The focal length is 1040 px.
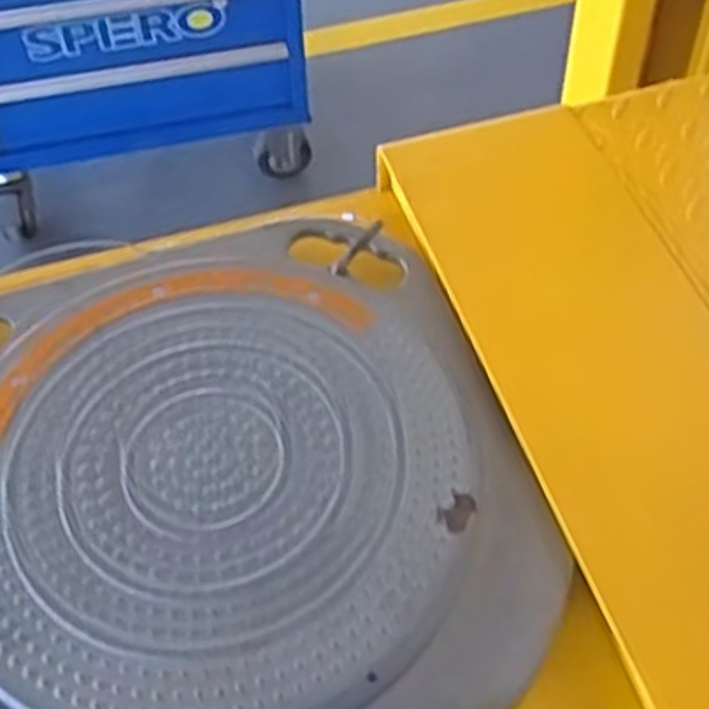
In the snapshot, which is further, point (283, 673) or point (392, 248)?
point (392, 248)

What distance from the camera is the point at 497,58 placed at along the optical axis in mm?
1942

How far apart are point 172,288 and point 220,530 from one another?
0.19m

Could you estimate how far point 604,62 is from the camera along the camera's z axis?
153.8cm

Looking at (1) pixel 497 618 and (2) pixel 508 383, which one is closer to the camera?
(1) pixel 497 618

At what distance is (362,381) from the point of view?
2.293 ft

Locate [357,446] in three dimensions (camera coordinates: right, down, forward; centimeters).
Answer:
(0.2, 5.8, 67.4)

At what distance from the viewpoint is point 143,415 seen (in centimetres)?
69.5

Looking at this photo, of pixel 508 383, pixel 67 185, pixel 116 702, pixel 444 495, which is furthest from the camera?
pixel 67 185

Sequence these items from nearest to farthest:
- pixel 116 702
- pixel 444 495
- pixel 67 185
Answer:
pixel 116 702 → pixel 444 495 → pixel 67 185

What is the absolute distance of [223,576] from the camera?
630mm

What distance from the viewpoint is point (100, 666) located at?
1.979 ft

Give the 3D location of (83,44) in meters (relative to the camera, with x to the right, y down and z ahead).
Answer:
(-0.517, -0.590, 1.956)

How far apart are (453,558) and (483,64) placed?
1.50 m

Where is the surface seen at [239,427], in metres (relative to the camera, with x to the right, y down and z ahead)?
(-0.074, 0.046, 0.685)

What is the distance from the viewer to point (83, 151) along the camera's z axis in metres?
2.20

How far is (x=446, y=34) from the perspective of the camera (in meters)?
2.00

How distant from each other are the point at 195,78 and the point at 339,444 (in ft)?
5.18

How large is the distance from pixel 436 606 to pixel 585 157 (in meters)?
0.40

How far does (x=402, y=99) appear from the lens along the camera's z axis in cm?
208.7

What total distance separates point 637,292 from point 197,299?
0.32 metres

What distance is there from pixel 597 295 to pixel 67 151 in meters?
1.67

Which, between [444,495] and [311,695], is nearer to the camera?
[311,695]
